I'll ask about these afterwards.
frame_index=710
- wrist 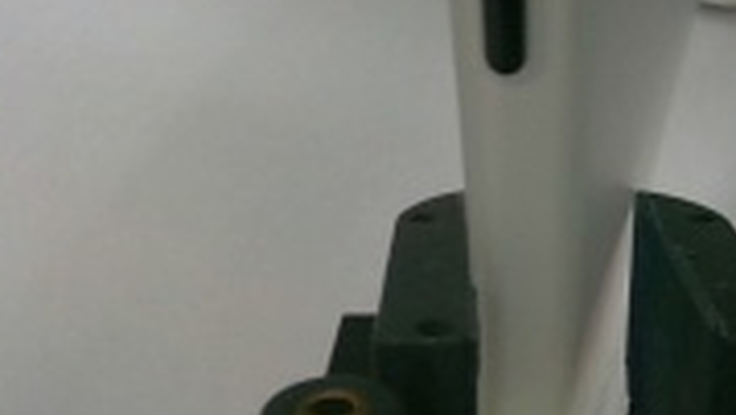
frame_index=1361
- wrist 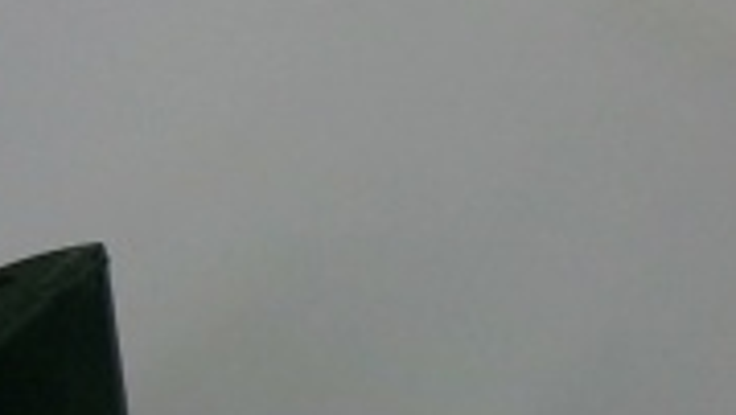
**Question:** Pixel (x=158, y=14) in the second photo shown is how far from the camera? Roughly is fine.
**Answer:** The camera is 35 centimetres from pixel (x=158, y=14) in the second photo shown.

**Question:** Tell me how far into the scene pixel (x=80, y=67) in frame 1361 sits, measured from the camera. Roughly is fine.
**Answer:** That's 33 centimetres.

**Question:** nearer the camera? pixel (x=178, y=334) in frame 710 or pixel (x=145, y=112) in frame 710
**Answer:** That's pixel (x=178, y=334) in frame 710.

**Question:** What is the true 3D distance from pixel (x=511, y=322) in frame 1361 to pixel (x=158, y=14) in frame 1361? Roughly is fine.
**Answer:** Roughly 20 centimetres.

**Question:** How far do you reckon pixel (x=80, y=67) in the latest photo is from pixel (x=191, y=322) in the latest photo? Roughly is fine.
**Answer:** Roughly 13 centimetres in a straight line.

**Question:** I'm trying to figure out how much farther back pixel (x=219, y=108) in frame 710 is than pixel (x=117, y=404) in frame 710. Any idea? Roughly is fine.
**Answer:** 6 centimetres, approximately.

